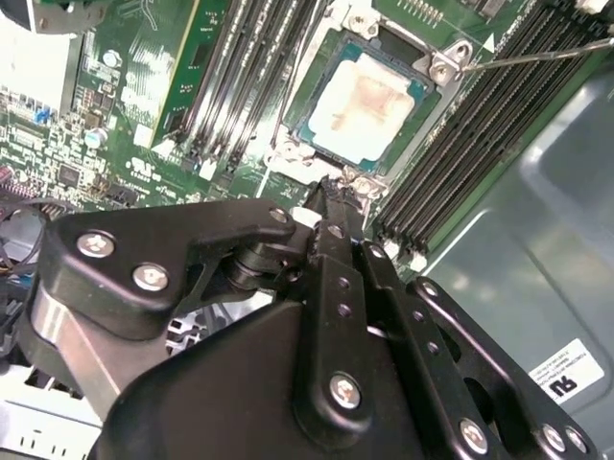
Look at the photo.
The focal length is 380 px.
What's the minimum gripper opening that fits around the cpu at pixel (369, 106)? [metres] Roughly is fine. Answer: 0.04 m or so.
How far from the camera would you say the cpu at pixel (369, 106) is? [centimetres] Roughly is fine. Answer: 19 cm or so.
